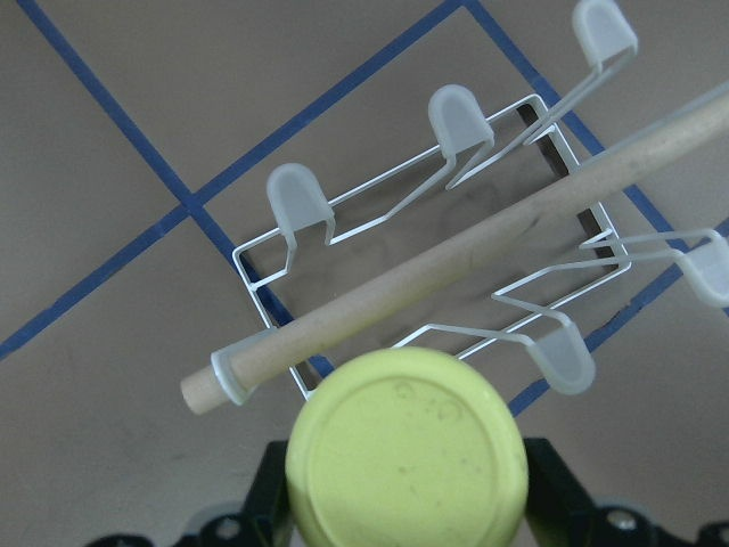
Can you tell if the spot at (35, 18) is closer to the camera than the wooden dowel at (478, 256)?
No.
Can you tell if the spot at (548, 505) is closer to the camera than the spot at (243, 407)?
Yes.
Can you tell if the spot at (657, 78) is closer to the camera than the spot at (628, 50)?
No.
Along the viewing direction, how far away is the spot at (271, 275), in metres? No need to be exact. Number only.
0.34
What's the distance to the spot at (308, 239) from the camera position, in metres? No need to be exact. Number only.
0.34
